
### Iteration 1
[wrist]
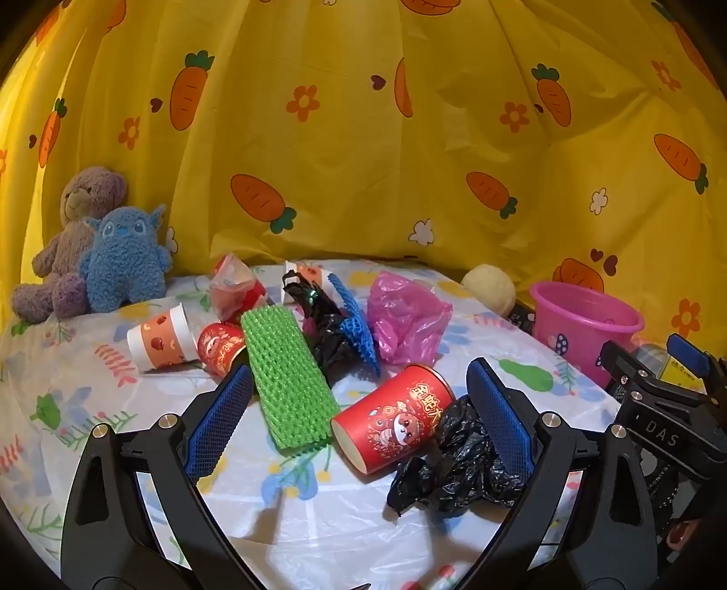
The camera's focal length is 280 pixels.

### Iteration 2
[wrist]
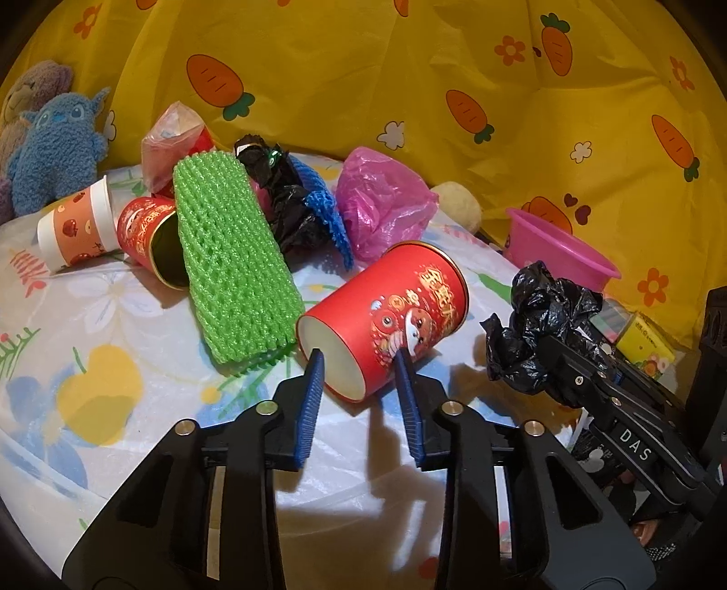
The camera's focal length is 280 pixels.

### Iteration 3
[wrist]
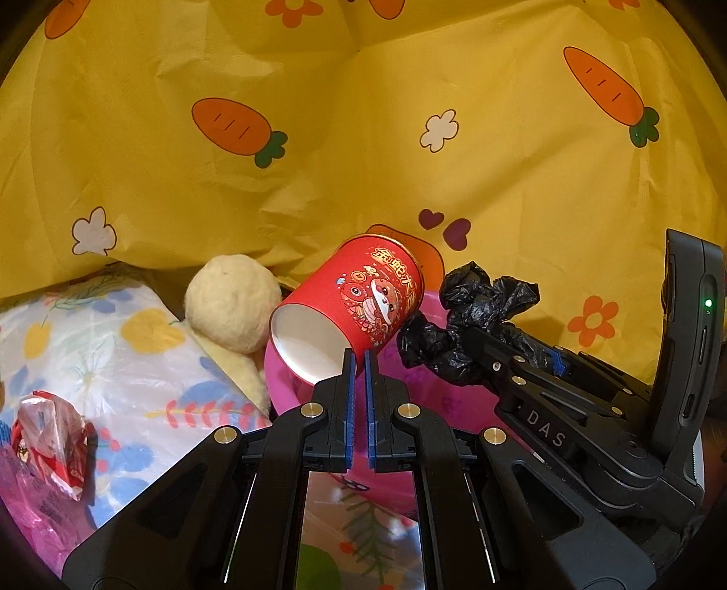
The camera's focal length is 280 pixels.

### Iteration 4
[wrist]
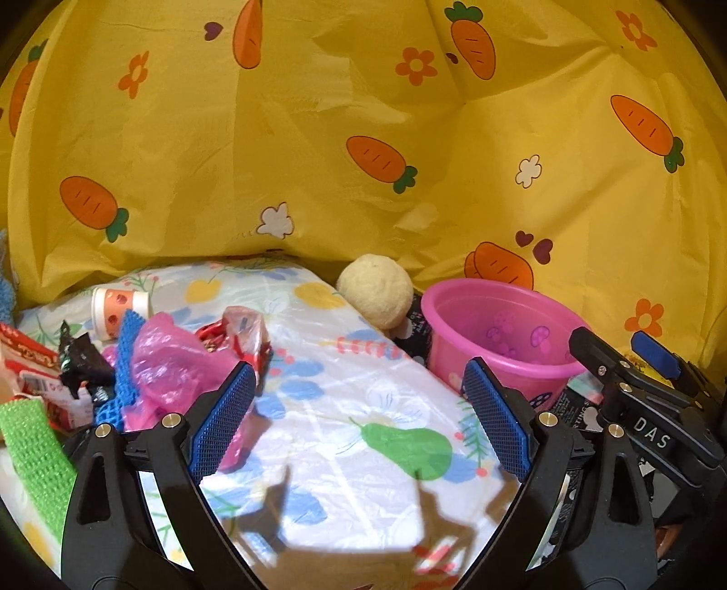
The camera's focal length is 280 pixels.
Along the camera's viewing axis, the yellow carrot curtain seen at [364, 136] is 48.3 cm out.
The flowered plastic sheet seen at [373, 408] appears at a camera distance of 25.1 cm.
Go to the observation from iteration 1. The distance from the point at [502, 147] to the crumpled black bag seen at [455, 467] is 71.4 cm.
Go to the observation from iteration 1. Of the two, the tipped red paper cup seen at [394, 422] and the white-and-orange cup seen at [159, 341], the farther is the white-and-orange cup.
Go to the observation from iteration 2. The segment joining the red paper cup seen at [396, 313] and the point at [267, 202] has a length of 15.8 cm.
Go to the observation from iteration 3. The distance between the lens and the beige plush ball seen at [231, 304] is 31.4 cm.
